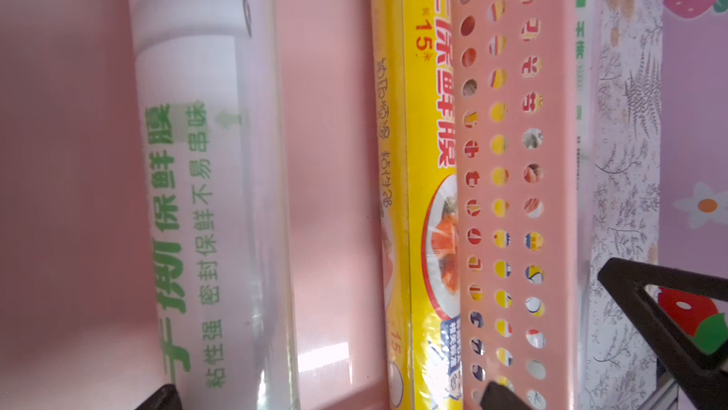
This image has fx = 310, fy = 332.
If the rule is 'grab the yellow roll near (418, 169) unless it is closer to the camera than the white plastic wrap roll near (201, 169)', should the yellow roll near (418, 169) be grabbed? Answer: yes
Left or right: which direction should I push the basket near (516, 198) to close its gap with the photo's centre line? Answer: left
